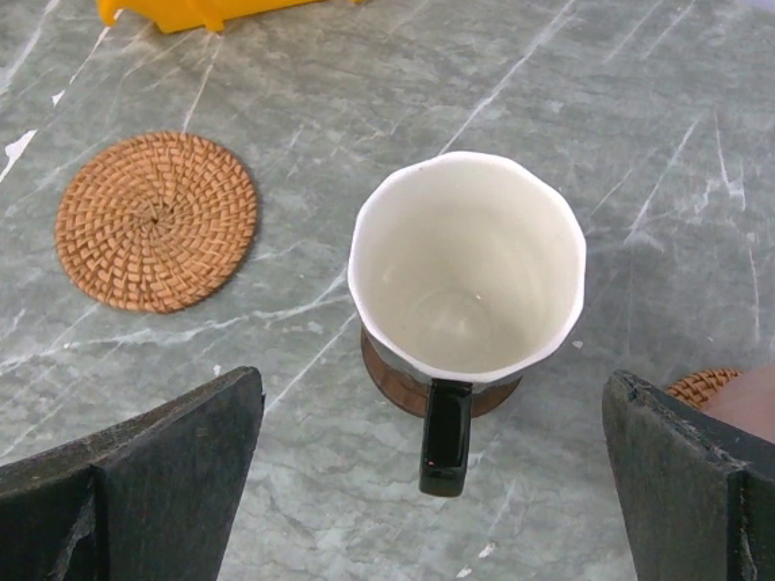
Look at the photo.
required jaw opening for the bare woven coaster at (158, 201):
106 millimeters
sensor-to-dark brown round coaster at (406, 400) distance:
299 millimeters
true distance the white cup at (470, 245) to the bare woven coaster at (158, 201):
182 millimeters
